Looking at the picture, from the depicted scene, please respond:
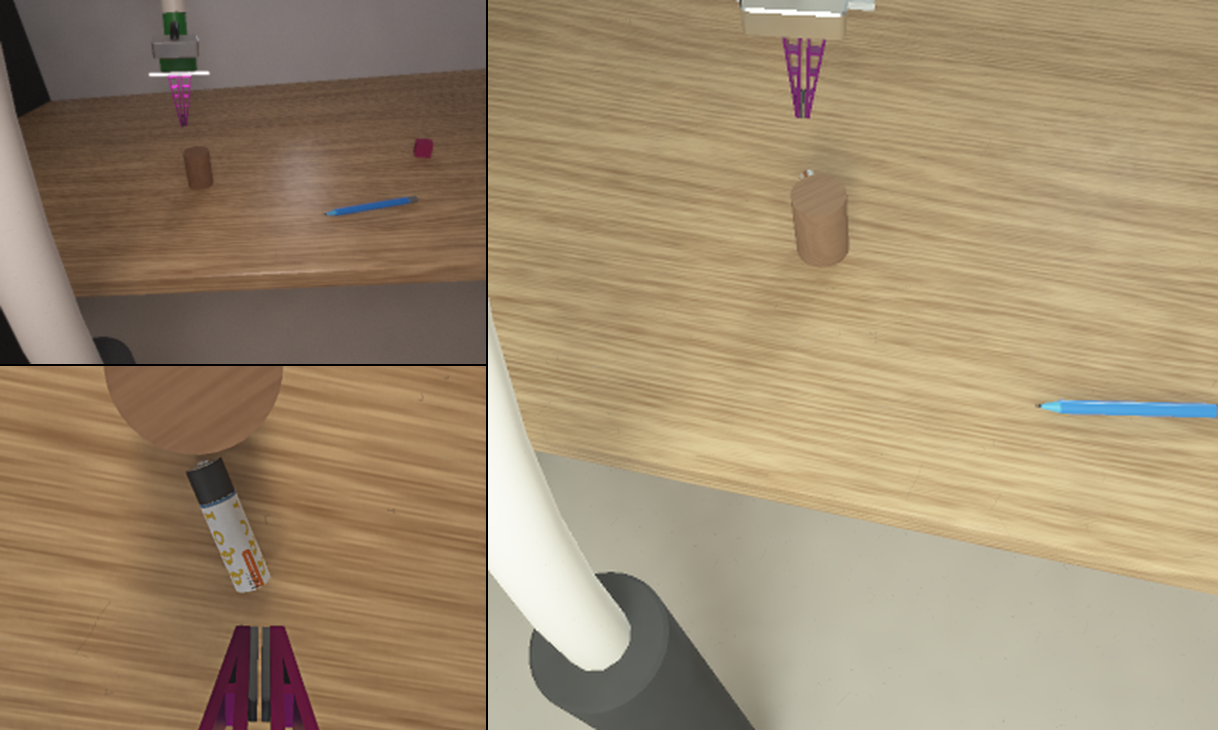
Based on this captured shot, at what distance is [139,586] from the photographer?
0.235 m

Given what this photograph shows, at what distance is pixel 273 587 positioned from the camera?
23.8 centimetres

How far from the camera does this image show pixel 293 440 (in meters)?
0.221

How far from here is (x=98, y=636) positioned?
0.787 feet

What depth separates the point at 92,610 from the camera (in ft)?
0.777

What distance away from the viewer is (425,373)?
216 millimetres

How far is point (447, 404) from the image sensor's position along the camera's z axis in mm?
220

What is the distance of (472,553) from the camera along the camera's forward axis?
0.237 m
